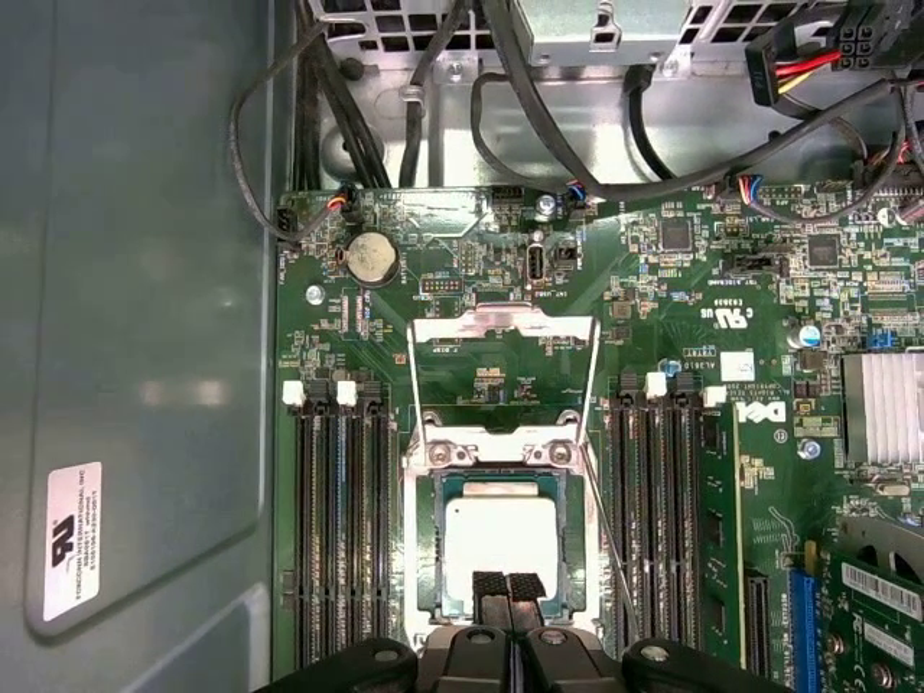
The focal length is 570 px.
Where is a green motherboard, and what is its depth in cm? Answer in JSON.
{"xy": [703, 321], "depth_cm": 22.7}
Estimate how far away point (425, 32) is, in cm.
23.3
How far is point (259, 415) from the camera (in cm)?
22.3
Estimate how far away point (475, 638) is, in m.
0.11
